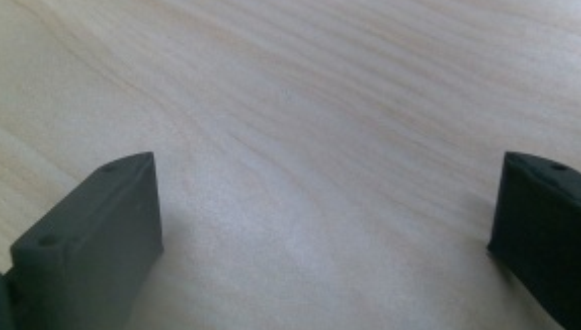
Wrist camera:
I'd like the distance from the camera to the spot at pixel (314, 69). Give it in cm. approx. 12.6 centimetres
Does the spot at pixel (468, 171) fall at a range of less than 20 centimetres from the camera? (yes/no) yes
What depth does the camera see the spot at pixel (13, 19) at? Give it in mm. approx. 136 millimetres
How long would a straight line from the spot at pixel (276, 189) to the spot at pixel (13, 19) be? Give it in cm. approx. 10.2 centimetres
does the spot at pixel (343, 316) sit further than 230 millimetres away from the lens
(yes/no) no
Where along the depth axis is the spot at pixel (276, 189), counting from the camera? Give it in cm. approx. 10.9 centimetres
